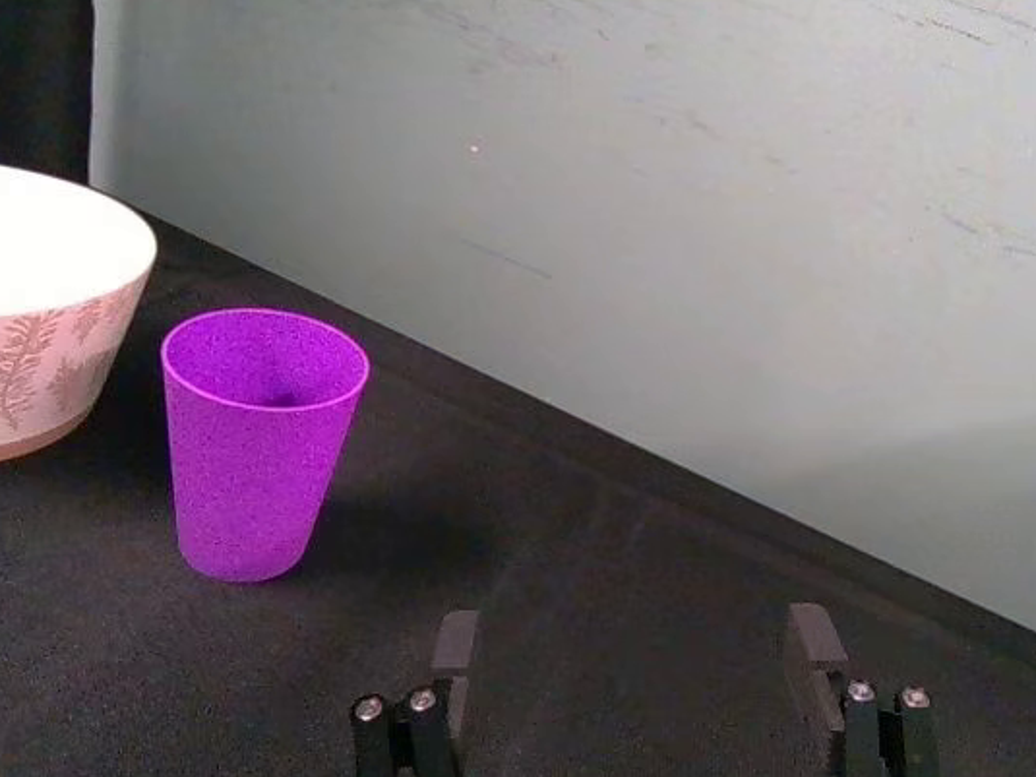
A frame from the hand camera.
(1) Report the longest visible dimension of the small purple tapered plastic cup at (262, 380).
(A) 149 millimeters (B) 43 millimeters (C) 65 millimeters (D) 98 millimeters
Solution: D
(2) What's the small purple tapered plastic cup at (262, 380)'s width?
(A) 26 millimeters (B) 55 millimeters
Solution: B
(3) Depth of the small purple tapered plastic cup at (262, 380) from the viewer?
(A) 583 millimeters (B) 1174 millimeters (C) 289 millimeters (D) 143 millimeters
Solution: C
